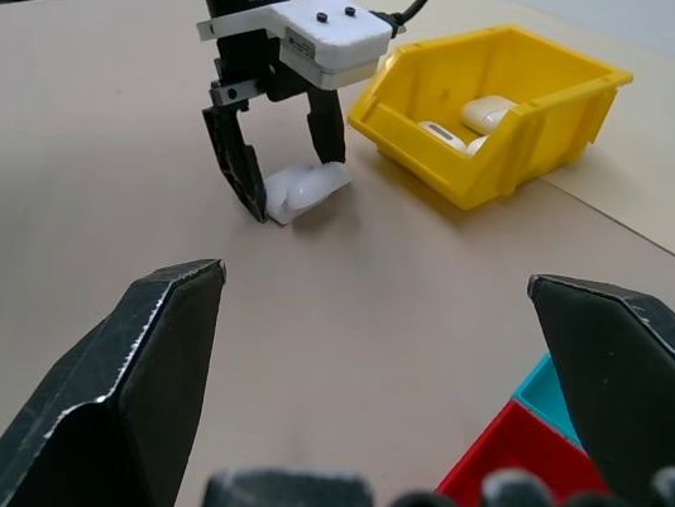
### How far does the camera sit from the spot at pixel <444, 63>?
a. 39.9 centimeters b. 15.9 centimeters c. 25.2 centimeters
a.

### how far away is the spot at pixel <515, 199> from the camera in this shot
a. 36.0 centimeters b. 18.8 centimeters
a.

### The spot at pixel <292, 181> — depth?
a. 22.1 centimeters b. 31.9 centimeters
b.

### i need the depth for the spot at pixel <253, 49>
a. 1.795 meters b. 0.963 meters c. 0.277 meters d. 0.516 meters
c.

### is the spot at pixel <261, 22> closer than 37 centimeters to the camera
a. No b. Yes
b.

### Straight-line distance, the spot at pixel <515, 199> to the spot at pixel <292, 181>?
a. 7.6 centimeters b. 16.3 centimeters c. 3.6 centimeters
b.

